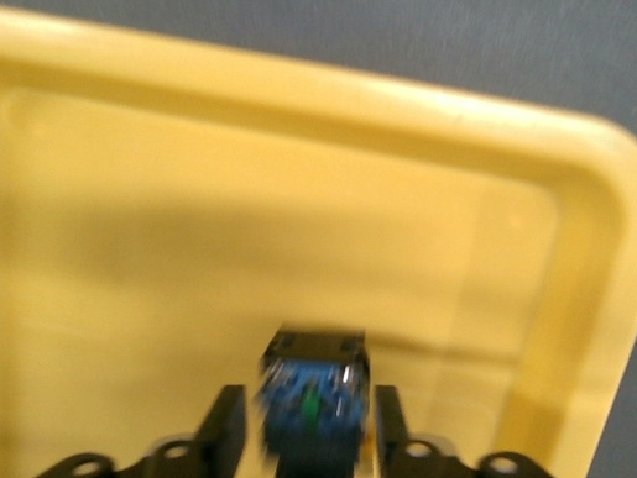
Find the depth of the yellow-orange button seen at x=308, y=408. (in cm) Reply in plain English.
Answer: 13.7 centimeters or so.
What's the camera's distance to the spot at x=286, y=335, in cm? Reply in plain English.
Answer: Its depth is about 16.2 centimeters.
Kindly provide the distance between the yellow-orange button seen at x=308, y=408 and the spot at x=262, y=364. (in cm) Reply in plain English.
Answer: It comes to 1.9 centimeters.
is the spot at x=549, y=321 further away than 25 centimeters from cam
Answer: No.
ok so the spot at x=262, y=364 and the spot at x=213, y=256, which one is further away from the camera in this shot
Reply in plain English.
Answer: The spot at x=213, y=256 is further.
How far off is the spot at x=252, y=101 from whoever took this picture, in cm? Reply in plain English.
Answer: Looks like 15.8 centimeters.
depth from camera for the spot at x=531, y=341
(in cm) Reply in plain English.
Answer: I'd say 18.1 centimeters.
Estimate the true distance between the spot at x=213, y=256 and the spot at x=531, y=341. (in cm) Reply in plain English.
Answer: Close to 12.8 centimeters.
